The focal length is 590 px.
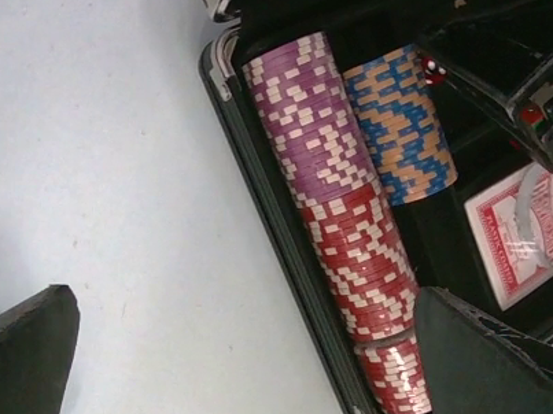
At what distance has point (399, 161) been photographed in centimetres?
27.3

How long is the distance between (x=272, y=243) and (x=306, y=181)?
0.038 m

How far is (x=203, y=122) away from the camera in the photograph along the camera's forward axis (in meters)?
0.276

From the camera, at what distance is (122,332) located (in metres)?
0.256

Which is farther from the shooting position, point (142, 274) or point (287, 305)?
point (287, 305)

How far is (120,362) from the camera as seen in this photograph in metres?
0.255

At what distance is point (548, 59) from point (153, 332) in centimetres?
20.1

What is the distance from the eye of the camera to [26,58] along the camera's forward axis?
0.242 metres

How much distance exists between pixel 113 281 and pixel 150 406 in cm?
5.9

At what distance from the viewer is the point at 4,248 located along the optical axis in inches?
9.30

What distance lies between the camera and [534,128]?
0.784 feet

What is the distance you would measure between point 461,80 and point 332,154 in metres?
0.076

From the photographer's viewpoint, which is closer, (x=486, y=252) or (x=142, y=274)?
(x=142, y=274)

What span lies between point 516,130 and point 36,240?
0.711ft

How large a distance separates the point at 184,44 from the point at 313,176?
87mm

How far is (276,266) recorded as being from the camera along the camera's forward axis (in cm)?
29.0

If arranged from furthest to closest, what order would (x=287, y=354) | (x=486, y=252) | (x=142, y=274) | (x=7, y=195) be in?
1. (x=486, y=252)
2. (x=287, y=354)
3. (x=142, y=274)
4. (x=7, y=195)

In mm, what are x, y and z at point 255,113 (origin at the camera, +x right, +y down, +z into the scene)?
(-9, -41, 258)

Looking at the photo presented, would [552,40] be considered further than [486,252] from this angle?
No

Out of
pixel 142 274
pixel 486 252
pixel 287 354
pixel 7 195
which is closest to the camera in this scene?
pixel 7 195

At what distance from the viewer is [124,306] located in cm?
25.7

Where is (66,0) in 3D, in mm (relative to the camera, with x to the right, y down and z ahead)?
(-90, -88, 250)

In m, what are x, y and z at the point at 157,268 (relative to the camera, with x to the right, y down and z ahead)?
(-0.054, 0.028, 0.264)
